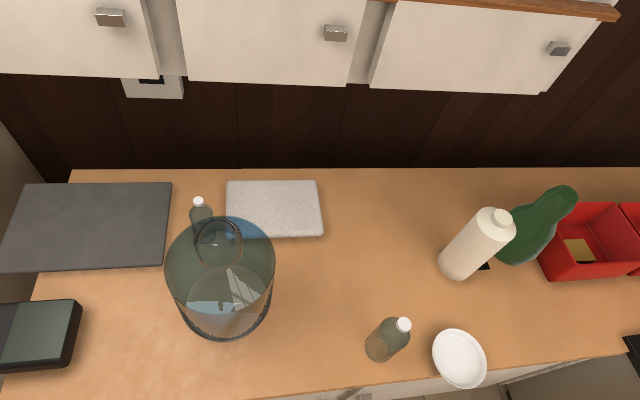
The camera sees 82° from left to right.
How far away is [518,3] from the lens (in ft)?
3.30

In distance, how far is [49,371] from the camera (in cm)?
101.0

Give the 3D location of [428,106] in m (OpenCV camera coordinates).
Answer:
(0.574, -0.494, 1.941)

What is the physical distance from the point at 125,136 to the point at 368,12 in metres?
1.39

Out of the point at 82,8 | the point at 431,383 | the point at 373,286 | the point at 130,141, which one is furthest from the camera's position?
the point at 130,141

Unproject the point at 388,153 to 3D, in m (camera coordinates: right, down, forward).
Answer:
(0.414, -0.281, 2.216)

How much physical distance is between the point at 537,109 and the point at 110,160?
236.7 centimetres

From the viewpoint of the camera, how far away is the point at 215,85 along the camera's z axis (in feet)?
5.46

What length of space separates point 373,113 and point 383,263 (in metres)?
0.90

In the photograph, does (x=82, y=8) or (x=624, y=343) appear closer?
(x=82, y=8)

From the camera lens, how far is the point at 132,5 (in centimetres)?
87.4

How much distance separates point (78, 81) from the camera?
61.34 inches

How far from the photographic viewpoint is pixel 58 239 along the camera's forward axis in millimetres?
1210

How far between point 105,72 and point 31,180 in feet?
4.24

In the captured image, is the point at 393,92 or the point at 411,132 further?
the point at 411,132

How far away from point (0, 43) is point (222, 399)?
108.6cm

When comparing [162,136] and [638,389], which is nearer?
[638,389]

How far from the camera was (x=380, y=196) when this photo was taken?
60.68 inches

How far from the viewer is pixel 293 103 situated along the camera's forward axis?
1.81 m

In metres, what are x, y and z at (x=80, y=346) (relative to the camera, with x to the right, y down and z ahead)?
(-0.689, 0.422, 1.056)

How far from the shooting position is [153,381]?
103.3 centimetres

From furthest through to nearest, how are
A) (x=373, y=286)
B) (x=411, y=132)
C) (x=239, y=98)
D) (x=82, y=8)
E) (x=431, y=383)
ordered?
(x=411, y=132)
(x=239, y=98)
(x=431, y=383)
(x=373, y=286)
(x=82, y=8)

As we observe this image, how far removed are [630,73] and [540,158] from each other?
0.68 m
